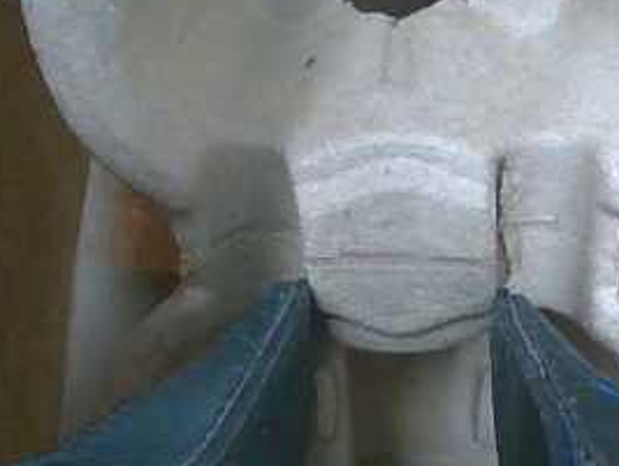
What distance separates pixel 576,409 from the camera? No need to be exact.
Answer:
Estimated at 9 cm.
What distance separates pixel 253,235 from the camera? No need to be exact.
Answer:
Estimated at 14 cm.
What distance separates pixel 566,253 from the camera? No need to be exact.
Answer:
Estimated at 14 cm.
